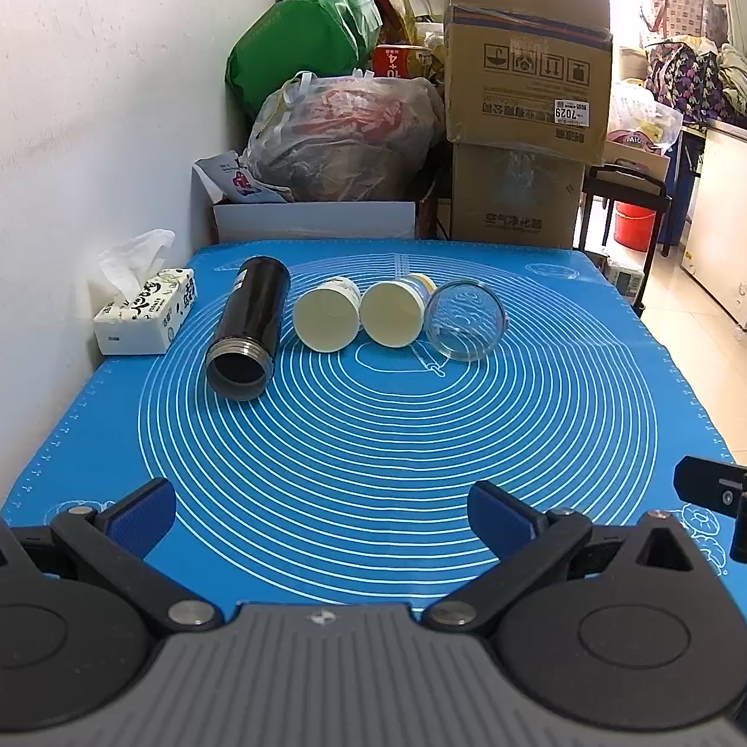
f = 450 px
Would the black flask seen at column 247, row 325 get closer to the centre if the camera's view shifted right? No.
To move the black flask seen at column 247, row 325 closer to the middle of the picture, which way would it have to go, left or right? Right.
